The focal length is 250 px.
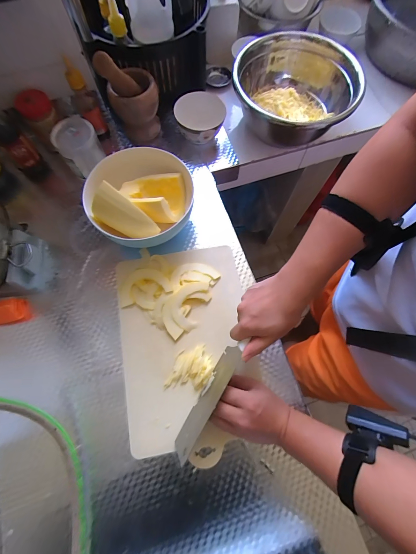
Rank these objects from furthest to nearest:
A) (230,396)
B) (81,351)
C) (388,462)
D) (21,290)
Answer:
(81,351) > (21,290) > (230,396) > (388,462)

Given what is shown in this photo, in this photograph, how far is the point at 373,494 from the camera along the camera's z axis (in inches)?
10.36

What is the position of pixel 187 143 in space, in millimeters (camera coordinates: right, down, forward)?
(-49, -325, 614)

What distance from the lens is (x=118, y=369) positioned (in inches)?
29.63

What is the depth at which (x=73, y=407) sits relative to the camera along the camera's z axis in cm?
68.9

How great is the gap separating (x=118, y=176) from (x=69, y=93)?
226mm

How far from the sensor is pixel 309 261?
0.334m

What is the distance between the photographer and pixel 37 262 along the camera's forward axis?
484 mm

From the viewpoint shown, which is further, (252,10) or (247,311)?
(252,10)

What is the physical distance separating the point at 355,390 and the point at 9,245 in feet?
2.230

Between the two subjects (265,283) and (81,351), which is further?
(81,351)

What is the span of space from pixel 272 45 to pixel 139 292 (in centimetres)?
62.0

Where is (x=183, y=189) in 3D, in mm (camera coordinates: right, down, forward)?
(-49, -172, 492)

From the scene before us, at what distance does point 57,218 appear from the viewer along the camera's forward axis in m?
0.674

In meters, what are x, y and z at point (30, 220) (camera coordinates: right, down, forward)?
(-0.445, -0.142, 0.630)

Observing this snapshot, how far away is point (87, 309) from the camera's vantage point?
2.654ft

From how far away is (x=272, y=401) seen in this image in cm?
38.5

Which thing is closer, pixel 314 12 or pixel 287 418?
pixel 287 418

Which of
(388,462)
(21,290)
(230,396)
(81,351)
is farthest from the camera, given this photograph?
(81,351)

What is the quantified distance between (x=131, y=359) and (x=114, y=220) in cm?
24.7

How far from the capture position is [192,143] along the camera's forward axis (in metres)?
0.609

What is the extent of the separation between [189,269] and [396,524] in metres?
0.419

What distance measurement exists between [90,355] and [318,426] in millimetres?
656
